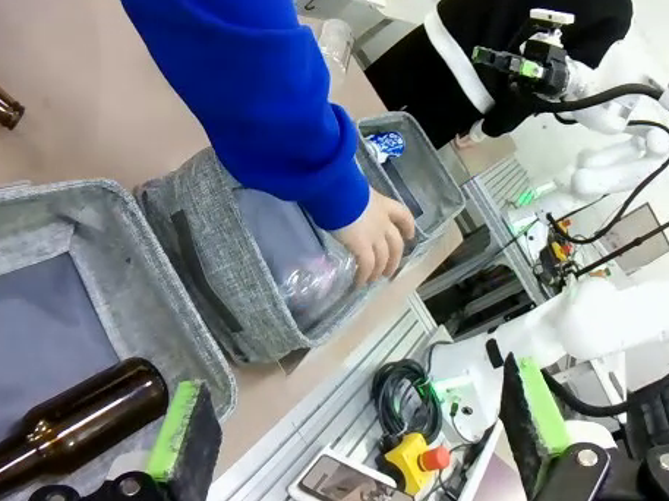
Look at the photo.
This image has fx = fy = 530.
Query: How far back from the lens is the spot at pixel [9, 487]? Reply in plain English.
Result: I'd estimate 29.4 centimeters.
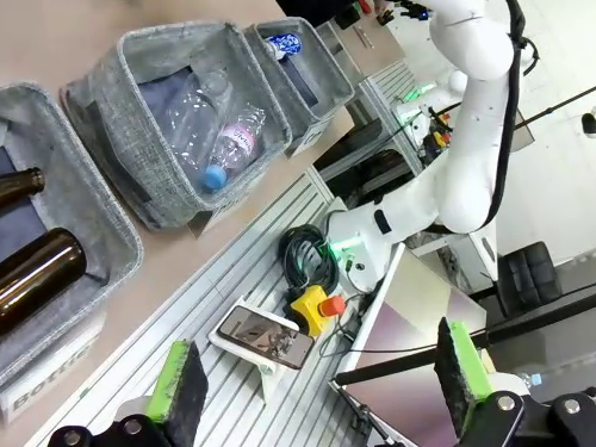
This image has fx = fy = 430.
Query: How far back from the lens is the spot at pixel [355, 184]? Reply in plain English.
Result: I'd estimate 271.9 centimeters.
